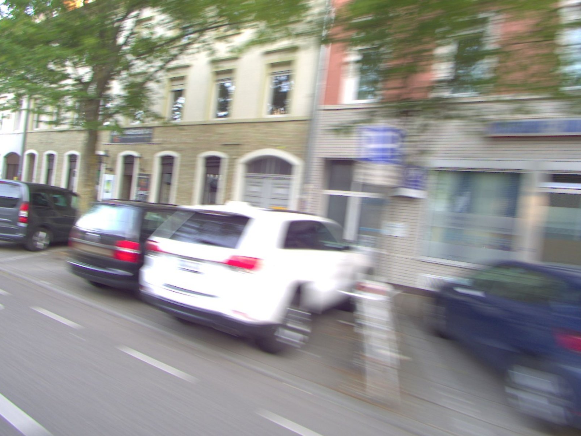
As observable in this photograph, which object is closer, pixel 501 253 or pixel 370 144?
pixel 370 144

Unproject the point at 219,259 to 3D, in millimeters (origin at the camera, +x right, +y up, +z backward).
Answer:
(-773, -430, -3855)

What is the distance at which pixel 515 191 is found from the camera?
8.84 m

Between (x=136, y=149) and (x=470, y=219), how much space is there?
13.3 meters

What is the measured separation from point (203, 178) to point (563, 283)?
12.0 meters

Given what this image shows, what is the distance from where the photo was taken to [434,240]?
9.62 meters

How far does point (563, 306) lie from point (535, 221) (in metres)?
5.89

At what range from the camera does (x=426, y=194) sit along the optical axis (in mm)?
9632

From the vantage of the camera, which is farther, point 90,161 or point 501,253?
point 90,161

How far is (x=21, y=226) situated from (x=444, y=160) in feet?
35.8

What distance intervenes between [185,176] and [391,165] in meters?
11.3

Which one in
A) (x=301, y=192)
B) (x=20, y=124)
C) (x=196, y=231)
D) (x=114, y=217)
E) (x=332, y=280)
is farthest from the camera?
(x=20, y=124)

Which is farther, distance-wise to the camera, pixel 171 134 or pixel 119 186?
pixel 119 186

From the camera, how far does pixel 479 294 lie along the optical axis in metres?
4.70

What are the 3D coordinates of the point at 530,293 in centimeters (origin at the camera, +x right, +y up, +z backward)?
(265, -80, -408)

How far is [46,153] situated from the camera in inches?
763

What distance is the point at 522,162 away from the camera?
8.70 metres

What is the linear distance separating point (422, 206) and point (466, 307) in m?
5.07

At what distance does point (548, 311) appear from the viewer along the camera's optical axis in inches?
141

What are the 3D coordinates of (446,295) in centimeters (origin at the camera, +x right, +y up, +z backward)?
(241, -117, -566)

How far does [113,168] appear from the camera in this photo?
16.3 m

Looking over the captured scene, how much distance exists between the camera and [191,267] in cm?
400

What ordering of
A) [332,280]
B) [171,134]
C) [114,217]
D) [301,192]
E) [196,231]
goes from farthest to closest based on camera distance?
[171,134] > [301,192] > [114,217] > [332,280] > [196,231]
